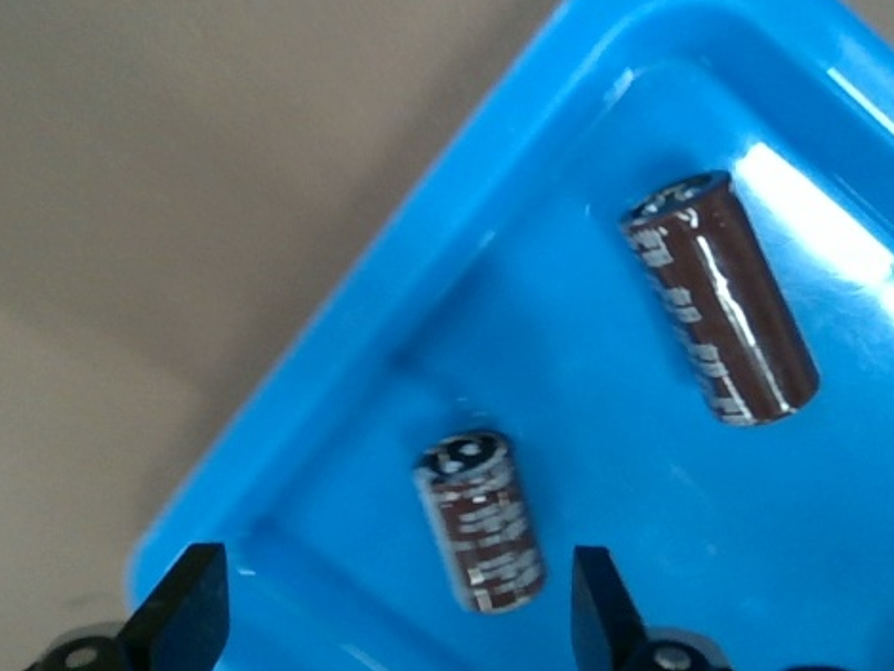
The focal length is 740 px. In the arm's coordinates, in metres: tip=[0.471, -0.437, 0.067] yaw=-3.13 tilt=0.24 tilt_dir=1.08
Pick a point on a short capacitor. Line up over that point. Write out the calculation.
Short capacitor: pixel (481, 517)
Spot straight below the gripper: (426, 493)
Gap right in the picture ~ 0.015 m
Gap up in the picture ~ -0.004 m
Picture right, in the arm's axes = (cos(yaw), sin(yaw)) = (cos(-3.13), sin(-3.13)) = (-1.000, -0.012)
Picture up, in the arm's axes = (-sin(yaw), cos(yaw)) = (0.012, -1.000)
Move = gap right * picture right + gap up * picture up = 0.015 * (-1.000, -0.012) + (-0.004) * (0.012, -1.000) = (-0.015, 0.004) m
New position = tip + move = (0.471, -0.437) + (-0.015, 0.004) = (0.456, -0.433) m
Length of the move = sqrt((-0.015)**2 + 0.004**2) = 0.016 m
Already lined up (within 0.02 m)? 0.016 < 0.02, so yes
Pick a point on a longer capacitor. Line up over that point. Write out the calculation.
Longer capacitor: pixel (719, 298)
Spot straight below the gripper: (426, 493)
Gap right in the picture ~ 0.073 m
Gap up in the picture ~ 0.059 m
Picture right, in the arm's axes = (cos(yaw), sin(yaw)) = (cos(-3.13), sin(-3.13)) = (-1.000, -0.012)
Picture up, in the arm's axes = (-sin(yaw), cos(yaw)) = (0.012, -1.000)
Move = gap right * picture right + gap up * picture up = 0.073 * (-1.000, -0.012) + 0.059 * (0.012, -1.000) = (-0.072, -0.060) m
New position = tip + move = (0.471, -0.437) + (-0.072, -0.060) = (0.399, -0.497) m
Length of the move = sqrt((-0.072)**2 + (-0.060)**2) = 0.094 m
Already lined up (within 0.02 m)? 0.094 >= 0.02, so no
